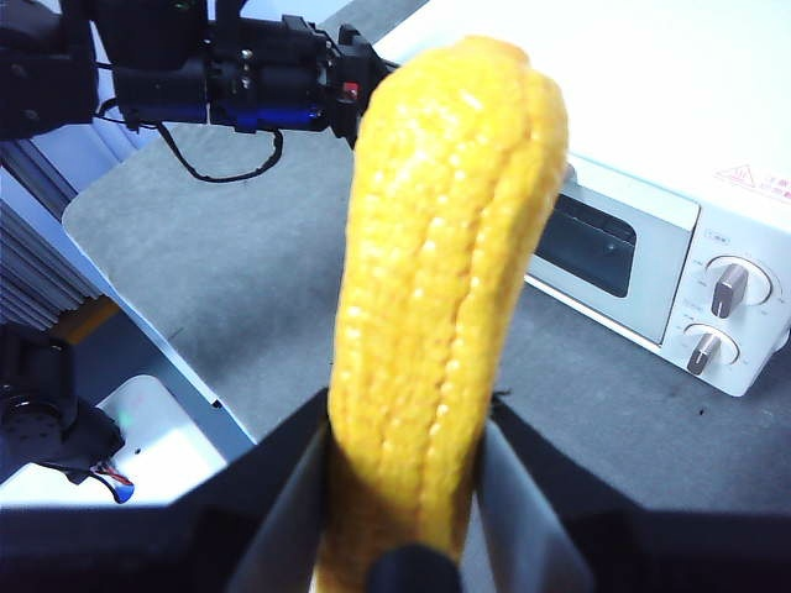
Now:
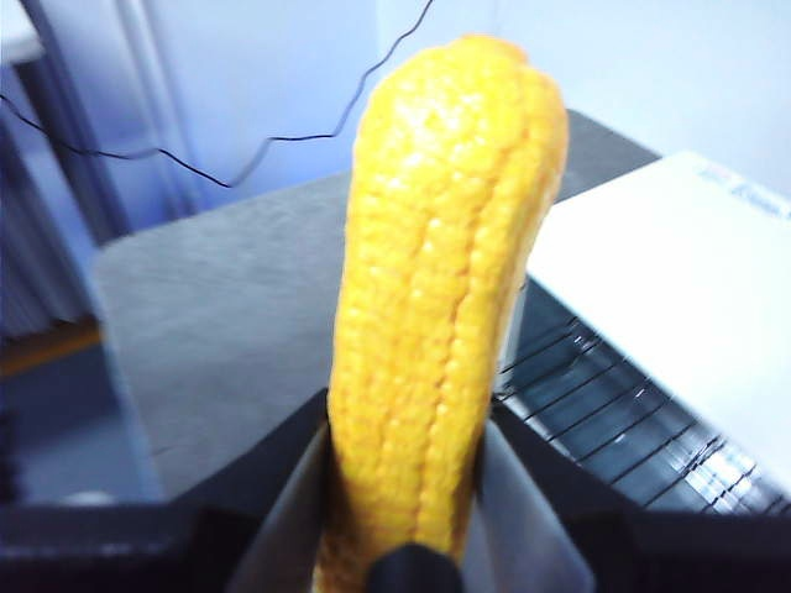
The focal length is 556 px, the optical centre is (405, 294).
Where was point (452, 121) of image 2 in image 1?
moved
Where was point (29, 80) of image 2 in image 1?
out of view
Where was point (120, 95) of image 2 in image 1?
hidden
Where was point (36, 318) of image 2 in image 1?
[39, 316]
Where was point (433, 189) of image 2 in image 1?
moved
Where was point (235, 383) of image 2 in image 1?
[215, 270]
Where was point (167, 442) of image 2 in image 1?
[177, 327]
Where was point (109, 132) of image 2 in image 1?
hidden
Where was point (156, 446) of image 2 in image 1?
[170, 332]
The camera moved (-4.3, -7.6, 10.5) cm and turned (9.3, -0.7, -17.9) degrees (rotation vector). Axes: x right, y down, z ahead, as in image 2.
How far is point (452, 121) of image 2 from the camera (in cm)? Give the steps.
Same point in image 1: it moved, so can't triangulate
Estimated depth ≈ 8.5 cm
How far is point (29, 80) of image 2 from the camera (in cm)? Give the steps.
Same point in image 1: out of view, so can't triangulate
Estimated depth ≈ 113.5 cm
